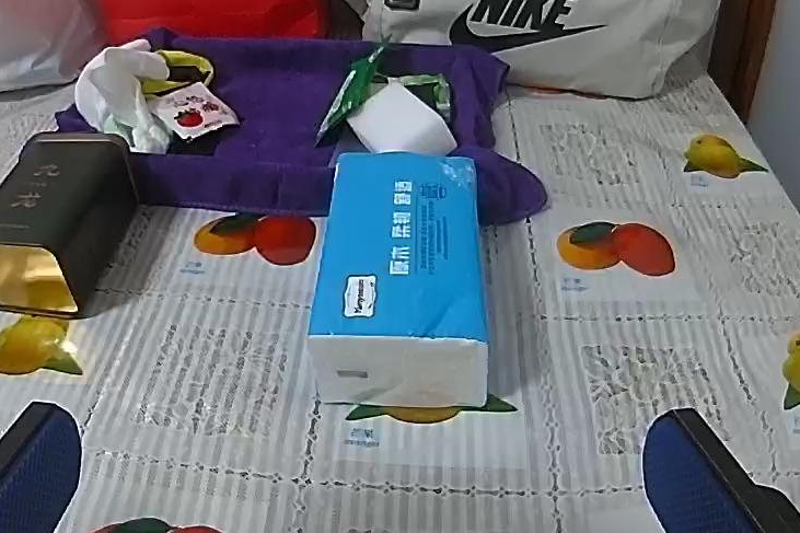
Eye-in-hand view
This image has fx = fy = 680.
Prompt: What's the as-the-crow-flies distance from the blue tissue pack at (401, 321) to the white glove at (108, 88), in mm?
Response: 323 mm

Prompt: Could you tell me whether the blue tissue pack at (401, 321) would fit into a gap 170 mm wide?
Response: yes

Prompt: Depth to the purple towel at (279, 83), please. I need it in mm.
Response: 618 mm

Prompt: The blue tissue pack at (401, 321) or the white glove at (108, 88), which one's closer?
Response: the blue tissue pack

